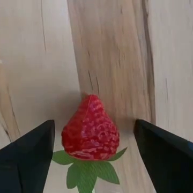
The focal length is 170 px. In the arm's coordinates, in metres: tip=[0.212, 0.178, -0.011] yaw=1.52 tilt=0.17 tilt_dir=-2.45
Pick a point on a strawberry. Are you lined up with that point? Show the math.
Strawberry: pixel (90, 130)
Where the gripper would land: (95, 127)
Error right in the picture ≈ -0.001 m
Error up in the picture ≈ 0.006 m
Picture right, in the arm's axes = (cos(yaw), sin(yaw)) = (cos(1.52), sin(1.52)) = (0.051, 0.999)
Picture up, in the arm's axes = (-sin(yaw), cos(yaw)) = (-0.999, 0.051)
Move = error right × picture right + error up × picture up = -0.001 × (0.051, 0.999) + 0.006 × (-0.999, 0.051) = (-0.006, -0.001) m
Goal = tip + move = (0.212, 0.178) + (-0.006, -0.001) = (0.206, 0.177) m
Length of the move = √((-0.006)² + (-0.001)²) = 0.006 m
Lined up (within 0.02 m)? 0.006 < 0.02, so yes
